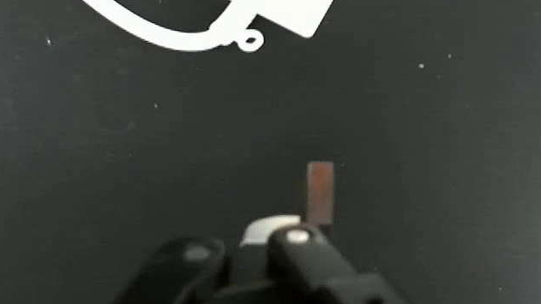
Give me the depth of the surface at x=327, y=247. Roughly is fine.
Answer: 0.12 m
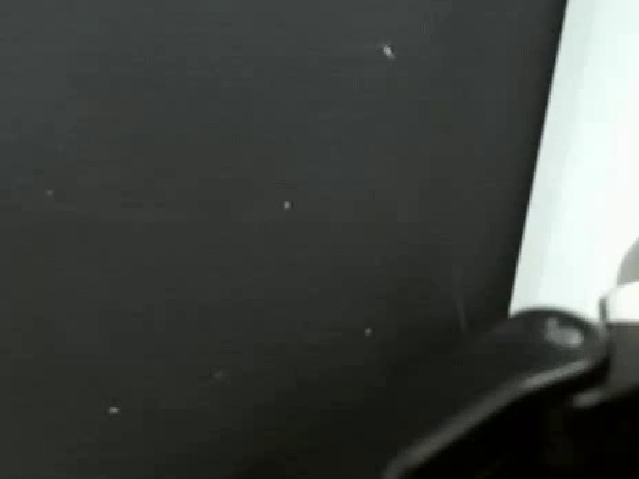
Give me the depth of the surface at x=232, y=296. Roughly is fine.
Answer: 0.20 m
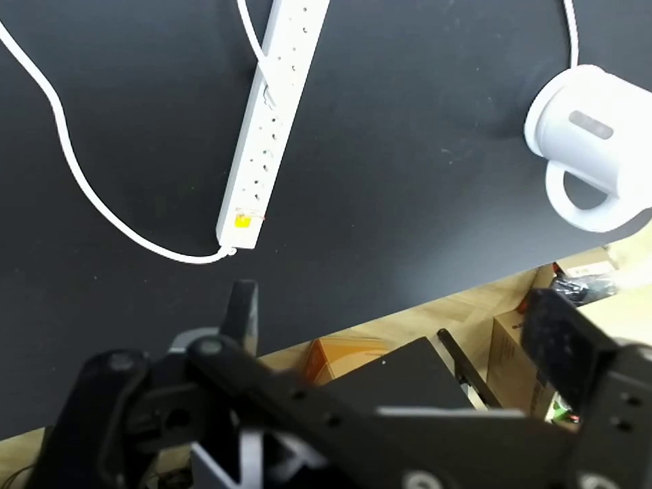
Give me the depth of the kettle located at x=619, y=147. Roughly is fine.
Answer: 0.66 m
